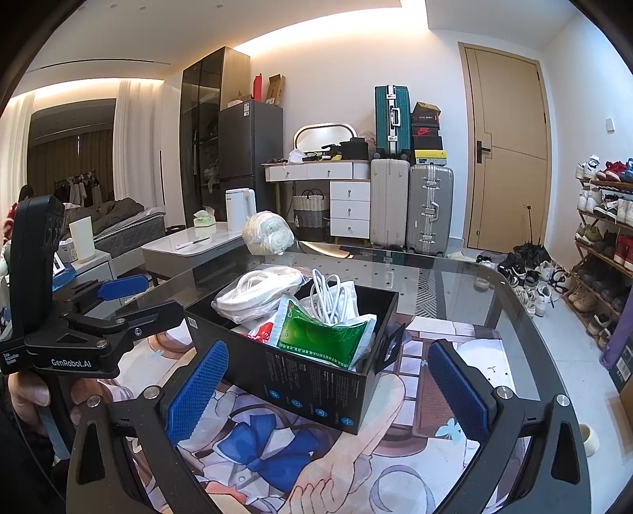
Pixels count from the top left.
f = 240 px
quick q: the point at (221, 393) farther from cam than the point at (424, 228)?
no
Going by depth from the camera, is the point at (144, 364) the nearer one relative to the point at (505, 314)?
yes
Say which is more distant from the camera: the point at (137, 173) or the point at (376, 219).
the point at (137, 173)
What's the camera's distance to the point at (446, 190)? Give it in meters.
1.58 meters
